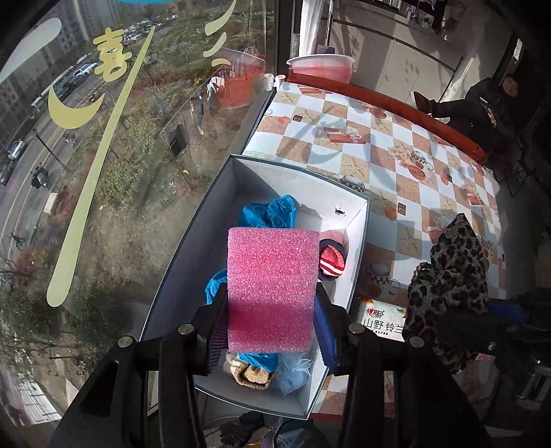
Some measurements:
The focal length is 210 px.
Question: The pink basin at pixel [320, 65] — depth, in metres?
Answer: approximately 0.758 m

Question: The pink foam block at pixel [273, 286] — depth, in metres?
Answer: approximately 0.101 m

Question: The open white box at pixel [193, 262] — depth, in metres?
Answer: approximately 0.271 m

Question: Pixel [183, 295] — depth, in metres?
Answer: approximately 0.266 m

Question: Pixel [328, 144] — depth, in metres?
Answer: approximately 0.411 m

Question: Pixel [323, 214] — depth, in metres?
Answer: approximately 0.333 m

